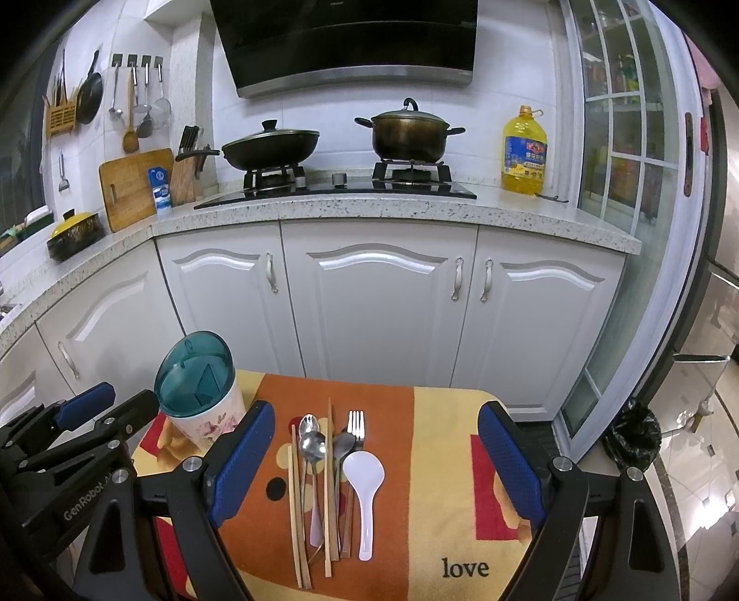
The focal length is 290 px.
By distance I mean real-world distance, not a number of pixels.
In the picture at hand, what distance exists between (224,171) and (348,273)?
0.946 metres

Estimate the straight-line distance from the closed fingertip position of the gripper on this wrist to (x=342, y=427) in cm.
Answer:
29.4

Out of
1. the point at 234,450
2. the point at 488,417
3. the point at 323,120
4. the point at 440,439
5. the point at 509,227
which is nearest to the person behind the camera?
the point at 234,450

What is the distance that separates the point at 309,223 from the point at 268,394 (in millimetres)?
380

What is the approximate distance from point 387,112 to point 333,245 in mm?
436

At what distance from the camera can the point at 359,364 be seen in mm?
818

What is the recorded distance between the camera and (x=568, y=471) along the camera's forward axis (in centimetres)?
6.5

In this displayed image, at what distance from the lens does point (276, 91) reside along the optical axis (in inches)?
32.12

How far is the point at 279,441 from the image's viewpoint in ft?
1.223

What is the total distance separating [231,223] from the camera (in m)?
0.613

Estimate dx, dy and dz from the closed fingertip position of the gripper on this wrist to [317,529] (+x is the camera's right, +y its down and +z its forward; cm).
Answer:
(-6.4, 19.5, 13.6)

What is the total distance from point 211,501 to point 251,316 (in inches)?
30.72

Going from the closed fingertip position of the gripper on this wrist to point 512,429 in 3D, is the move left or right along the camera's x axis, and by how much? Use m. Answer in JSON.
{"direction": "right", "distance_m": 0.050}

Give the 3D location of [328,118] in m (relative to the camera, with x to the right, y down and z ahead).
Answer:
(-0.173, -0.827, 0.894)

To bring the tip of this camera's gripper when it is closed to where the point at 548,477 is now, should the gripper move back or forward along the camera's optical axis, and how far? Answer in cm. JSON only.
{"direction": "back", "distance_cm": 6.4}

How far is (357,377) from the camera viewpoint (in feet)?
2.798

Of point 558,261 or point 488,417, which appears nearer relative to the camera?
point 488,417

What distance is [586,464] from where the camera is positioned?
680 mm

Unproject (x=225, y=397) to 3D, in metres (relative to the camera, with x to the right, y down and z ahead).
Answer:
(-0.173, 0.082, 0.297)

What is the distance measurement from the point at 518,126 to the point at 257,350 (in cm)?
118.1

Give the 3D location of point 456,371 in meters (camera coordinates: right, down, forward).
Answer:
(0.243, 0.127, 0.794)

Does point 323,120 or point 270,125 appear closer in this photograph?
point 270,125

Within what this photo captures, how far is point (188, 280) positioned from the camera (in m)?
0.727

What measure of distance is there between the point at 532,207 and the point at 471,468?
0.617m

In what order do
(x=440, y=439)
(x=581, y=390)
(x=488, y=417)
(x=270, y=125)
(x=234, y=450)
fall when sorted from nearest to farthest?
(x=234, y=450) → (x=488, y=417) → (x=440, y=439) → (x=270, y=125) → (x=581, y=390)

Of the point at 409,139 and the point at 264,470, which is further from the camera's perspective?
the point at 409,139

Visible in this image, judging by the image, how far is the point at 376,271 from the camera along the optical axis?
25.53 inches
